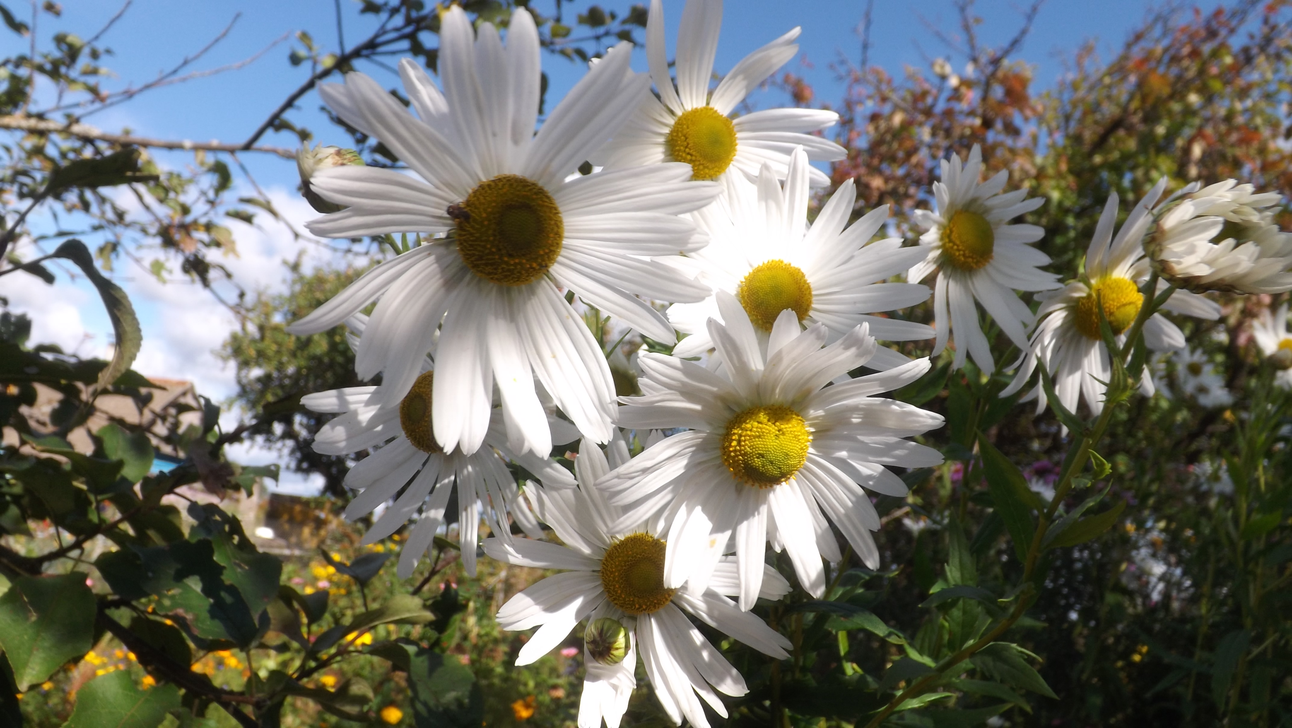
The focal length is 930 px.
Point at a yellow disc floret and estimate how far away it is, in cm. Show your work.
Location: (509, 230)
Edges: (476, 188), (543, 273)
Size in pixels = √((543 − 476)² + (273 − 188)²) = 108 px
True size ≈ 2.0 cm
Distance = focal length × true size / size in pixels = 930 × 2.0 / 108 = 17.2 cm
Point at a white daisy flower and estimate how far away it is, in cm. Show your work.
Location: (768, 447)
Edges: (607, 499), (941, 416)
Size in pixels = √((941 − 607)² + (499 − 416)²) = 344 px
True size ≈ 7.1 cm
Distance = focal length × true size / size in pixels = 930 × 7.1 / 344 = 19.2 cm
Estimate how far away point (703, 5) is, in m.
0.217
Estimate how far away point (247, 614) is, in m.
0.237
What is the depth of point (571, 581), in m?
0.214
